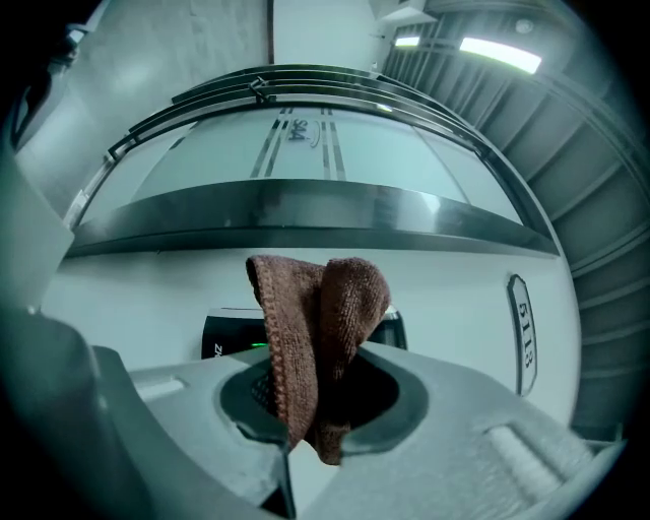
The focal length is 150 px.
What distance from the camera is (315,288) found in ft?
0.287

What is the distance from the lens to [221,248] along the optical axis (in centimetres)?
17.4

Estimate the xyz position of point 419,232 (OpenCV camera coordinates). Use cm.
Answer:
(12.1, -3.4, 18.0)

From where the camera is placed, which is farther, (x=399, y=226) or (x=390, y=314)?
(x=399, y=226)

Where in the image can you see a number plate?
[521,335]

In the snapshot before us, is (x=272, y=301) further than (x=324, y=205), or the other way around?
(x=324, y=205)

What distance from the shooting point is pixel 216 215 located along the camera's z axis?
0.149m

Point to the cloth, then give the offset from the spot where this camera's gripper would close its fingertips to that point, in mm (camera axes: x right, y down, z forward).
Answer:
(326,310), offset (7, -26, -30)

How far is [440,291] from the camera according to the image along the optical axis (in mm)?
191

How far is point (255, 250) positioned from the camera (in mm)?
181

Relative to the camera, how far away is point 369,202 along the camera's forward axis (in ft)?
0.614

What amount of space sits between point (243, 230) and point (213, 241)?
0.048 metres

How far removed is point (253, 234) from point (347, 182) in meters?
0.142

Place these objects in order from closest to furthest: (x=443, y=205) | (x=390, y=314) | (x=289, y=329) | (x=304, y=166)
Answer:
1. (x=289, y=329)
2. (x=390, y=314)
3. (x=443, y=205)
4. (x=304, y=166)

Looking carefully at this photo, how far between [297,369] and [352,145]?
1.771 feet

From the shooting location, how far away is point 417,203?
20.3 centimetres

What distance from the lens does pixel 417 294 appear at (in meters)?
0.187

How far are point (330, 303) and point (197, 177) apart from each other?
1.529 feet

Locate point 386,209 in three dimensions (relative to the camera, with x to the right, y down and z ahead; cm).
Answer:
(7.8, -6.3, 18.7)
